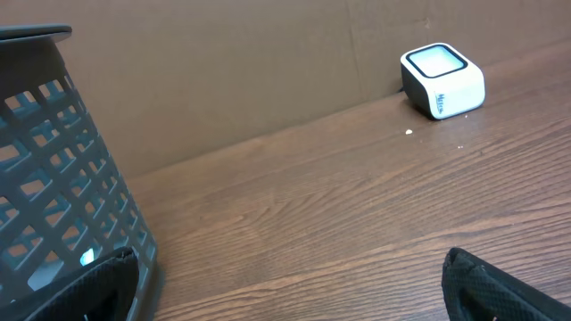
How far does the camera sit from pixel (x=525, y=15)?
0.55 m
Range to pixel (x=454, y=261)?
0.09 m
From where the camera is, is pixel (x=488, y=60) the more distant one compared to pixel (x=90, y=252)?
yes
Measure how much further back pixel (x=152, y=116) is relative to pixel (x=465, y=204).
0.29 m
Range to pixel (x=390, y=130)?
0.48 m
